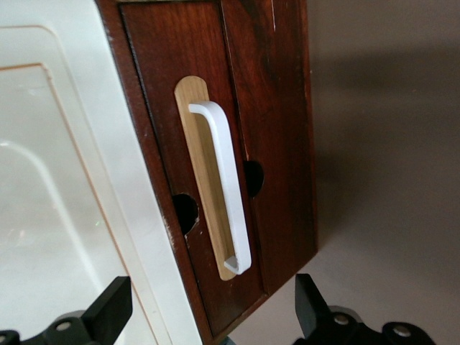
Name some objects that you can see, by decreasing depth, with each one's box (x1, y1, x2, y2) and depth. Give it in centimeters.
1. dark wooden drawer box: [98, 0, 316, 344], 24.9 cm
2. white drawer handle: [188, 101, 252, 275], 20.5 cm

